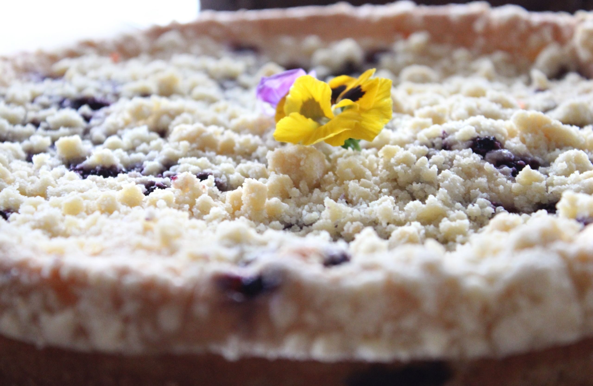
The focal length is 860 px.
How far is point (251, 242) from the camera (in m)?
0.21
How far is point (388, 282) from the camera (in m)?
0.19
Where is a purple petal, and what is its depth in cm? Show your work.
Pixel: (277, 85)
Edge pixels: (258, 98), (303, 69)
Apparent size = sqrt((303 - 258)^2 + (98 - 69)^2) = 54 px
True size: about 1.8 cm
Distance = focal length * true size / apparent size = 860 * 1.8 / 54 = 28.7 cm
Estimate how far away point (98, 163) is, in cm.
26.3
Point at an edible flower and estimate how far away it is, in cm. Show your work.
Pixel: (333, 110)
Edge pixels: (276, 119), (391, 102)
Apparent size = sqrt((391 - 276)^2 + (119 - 102)^2) = 116 px
True size: about 3.5 cm
Distance = focal length * true size / apparent size = 860 * 3.5 / 116 = 25.9 cm
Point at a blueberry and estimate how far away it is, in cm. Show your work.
Pixel: (246, 285)
Edge pixels: (217, 287), (279, 284)
Apparent size = sqrt((279 - 217)^2 + (287 - 284)^2) = 62 px
True size: about 1.4 cm
Distance = focal length * true size / apparent size = 860 * 1.4 / 62 = 19.4 cm
